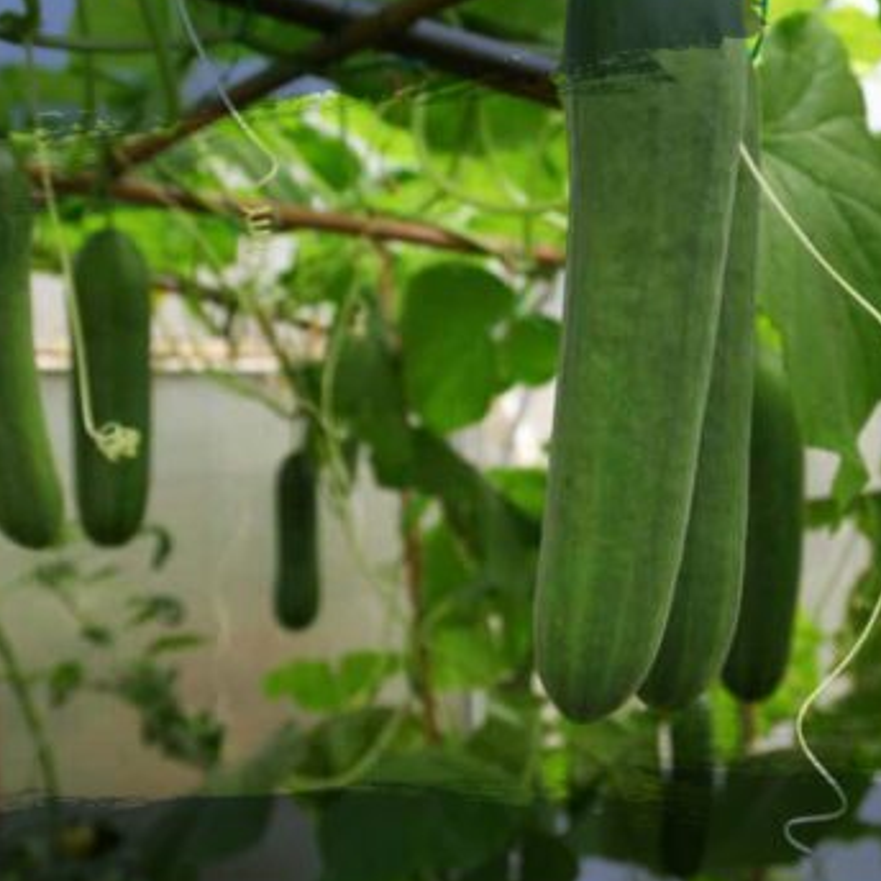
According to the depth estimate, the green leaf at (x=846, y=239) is 59.2 centimeters from the camera.
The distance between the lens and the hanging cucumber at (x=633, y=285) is 46.9 centimeters.
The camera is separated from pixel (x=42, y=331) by 59.5 centimeters.
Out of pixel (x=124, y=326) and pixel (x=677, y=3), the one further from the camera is pixel (x=124, y=326).
